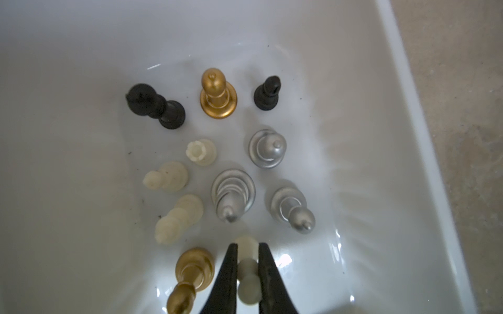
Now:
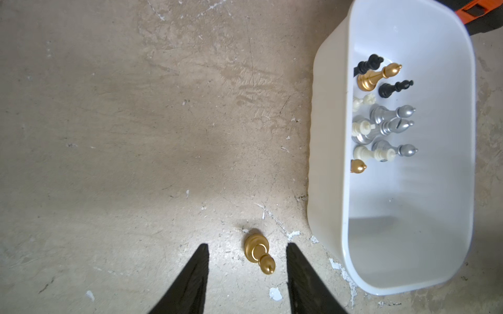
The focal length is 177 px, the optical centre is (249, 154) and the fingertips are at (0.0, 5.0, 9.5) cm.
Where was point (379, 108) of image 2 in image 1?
[261, 135]
